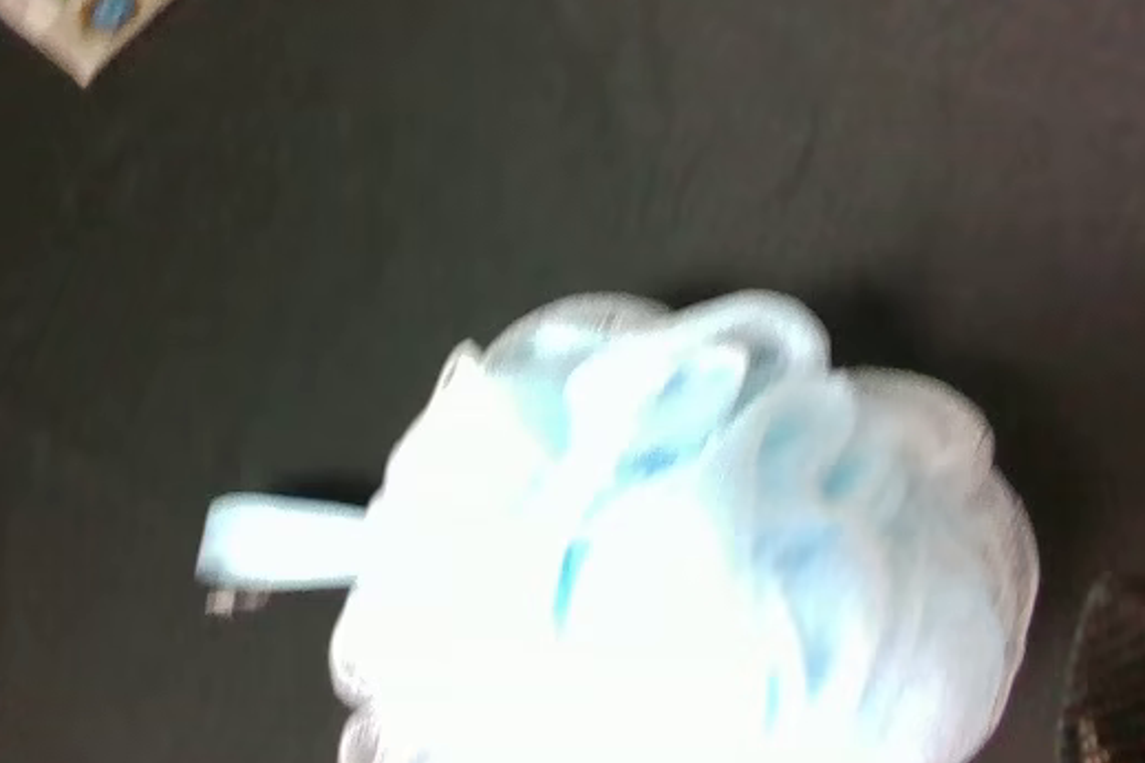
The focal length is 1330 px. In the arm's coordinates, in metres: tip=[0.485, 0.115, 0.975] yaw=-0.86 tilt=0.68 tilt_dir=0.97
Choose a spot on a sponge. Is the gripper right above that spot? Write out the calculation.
Sponge: pixel (698, 581)
Where the gripper would land: (623, 697)
Error right in the picture ≈ 0.015 m
Error up in the picture ≈ 0.021 m
Picture right, in the arm's axes = (cos(yaw), sin(yaw)) = (cos(-0.86), sin(-0.86)) = (0.652, -0.758)
Picture up, in the arm's axes = (-sin(yaw), cos(yaw)) = (0.758, 0.652)
Move = error right × picture right + error up × picture up = 0.015 × (0.652, -0.758) + 0.021 × (0.758, 0.652) = (0.026, 0.002) m
Goal = tip + move = (0.485, 0.115) + (0.026, 0.002) = (0.511, 0.117) m
Distance to move = √(0.026² + 0.002²) = 0.026 m
Lined up (within 0.02 m)? 0.026 ≥ 0.02, so no
